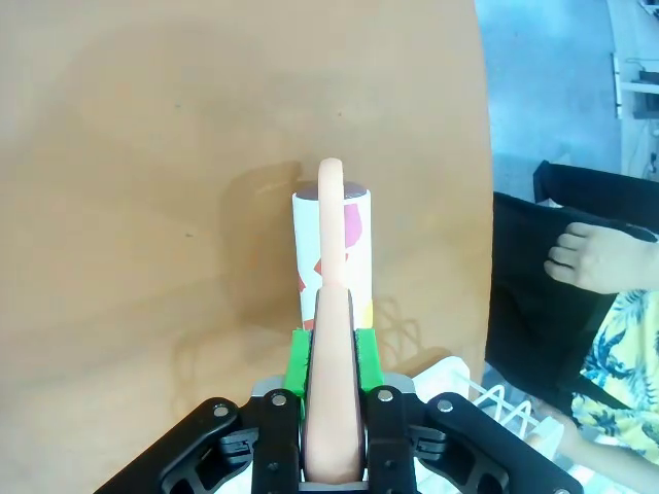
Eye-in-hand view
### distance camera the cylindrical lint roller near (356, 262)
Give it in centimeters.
The depth is 18 centimeters.

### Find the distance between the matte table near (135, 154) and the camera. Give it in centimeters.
Roughly 18 centimeters from the viewpoint.

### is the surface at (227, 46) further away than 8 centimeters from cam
Yep

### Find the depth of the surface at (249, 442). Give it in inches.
It's roughly 4 inches from the lens.

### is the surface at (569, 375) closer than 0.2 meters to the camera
Nope

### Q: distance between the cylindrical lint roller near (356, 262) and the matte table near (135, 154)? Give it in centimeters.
About 13 centimeters apart.

